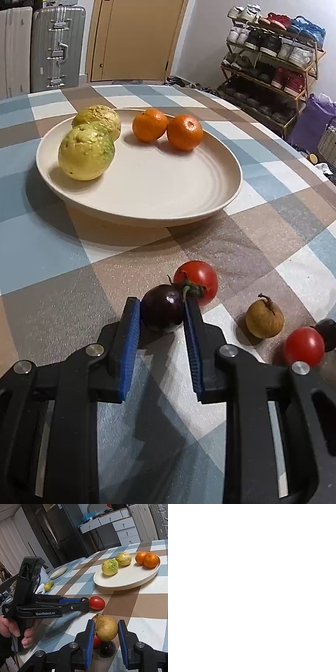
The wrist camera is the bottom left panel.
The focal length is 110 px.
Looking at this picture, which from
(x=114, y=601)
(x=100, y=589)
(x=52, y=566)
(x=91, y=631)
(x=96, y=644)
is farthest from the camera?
(x=52, y=566)

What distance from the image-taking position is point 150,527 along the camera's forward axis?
4.285 feet

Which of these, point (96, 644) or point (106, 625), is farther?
point (96, 644)

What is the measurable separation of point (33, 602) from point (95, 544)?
2.303 m

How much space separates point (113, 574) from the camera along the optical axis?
33.8 cm

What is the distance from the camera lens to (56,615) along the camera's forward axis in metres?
0.190

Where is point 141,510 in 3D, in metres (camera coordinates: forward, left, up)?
(1.215, -0.765, 1.170)

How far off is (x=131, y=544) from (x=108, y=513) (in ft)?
5.203

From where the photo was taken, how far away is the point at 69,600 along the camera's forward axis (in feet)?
0.859

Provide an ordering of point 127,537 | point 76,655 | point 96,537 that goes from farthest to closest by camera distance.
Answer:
point 96,537, point 127,537, point 76,655

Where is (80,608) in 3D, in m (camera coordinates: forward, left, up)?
(0.238, 0.009, -0.044)

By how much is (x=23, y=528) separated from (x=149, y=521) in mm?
3295

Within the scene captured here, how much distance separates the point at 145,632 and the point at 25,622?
0.230 meters

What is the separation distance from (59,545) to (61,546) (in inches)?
3.57

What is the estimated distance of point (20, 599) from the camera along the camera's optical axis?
0.184 meters

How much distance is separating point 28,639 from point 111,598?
0.710ft

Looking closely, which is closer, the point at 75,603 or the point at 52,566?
the point at 75,603

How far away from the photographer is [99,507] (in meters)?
1.872

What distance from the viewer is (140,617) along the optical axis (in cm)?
17.3

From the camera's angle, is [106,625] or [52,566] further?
[52,566]

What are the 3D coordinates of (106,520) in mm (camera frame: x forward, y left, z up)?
(1613, -322, 1138)

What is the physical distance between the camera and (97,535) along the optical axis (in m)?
2.256

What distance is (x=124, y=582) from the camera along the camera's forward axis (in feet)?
0.919
